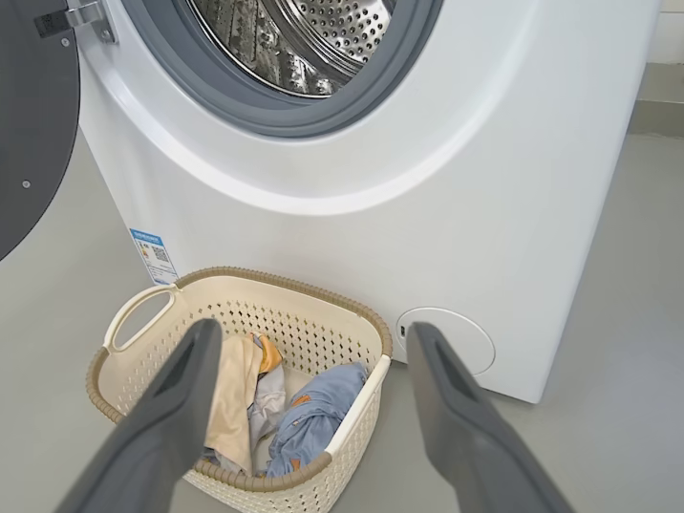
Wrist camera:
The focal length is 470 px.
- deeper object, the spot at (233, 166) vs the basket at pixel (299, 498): spot at (233, 166)
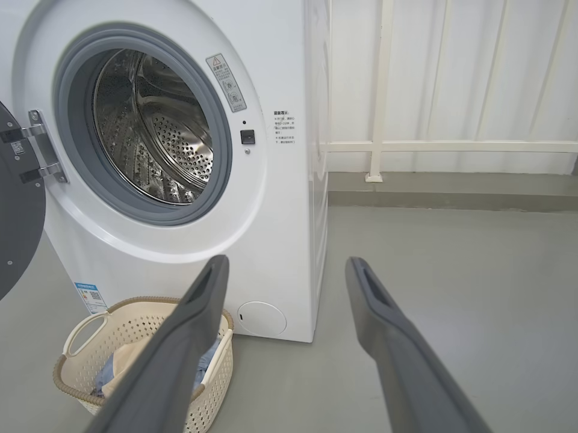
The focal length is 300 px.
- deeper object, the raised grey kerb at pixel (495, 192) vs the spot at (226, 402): raised grey kerb at pixel (495, 192)
